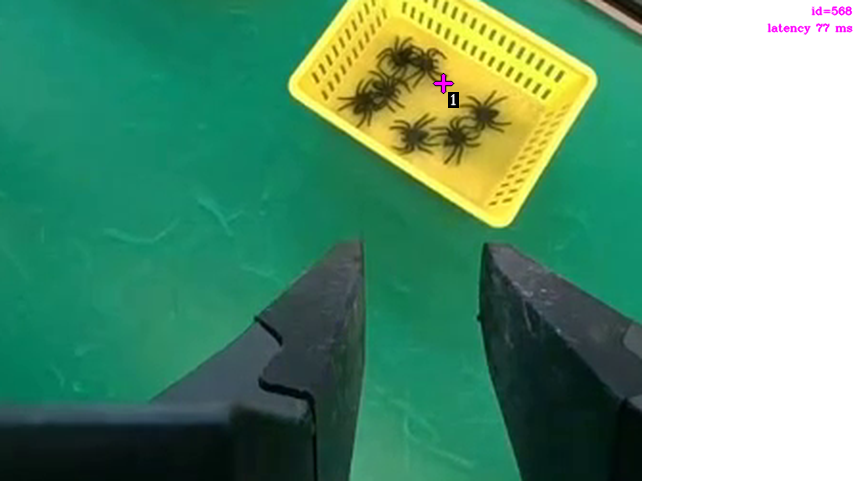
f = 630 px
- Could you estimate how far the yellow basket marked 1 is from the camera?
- Roughly 16.7 inches from the viewpoint.
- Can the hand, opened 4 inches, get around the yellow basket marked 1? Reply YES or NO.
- NO
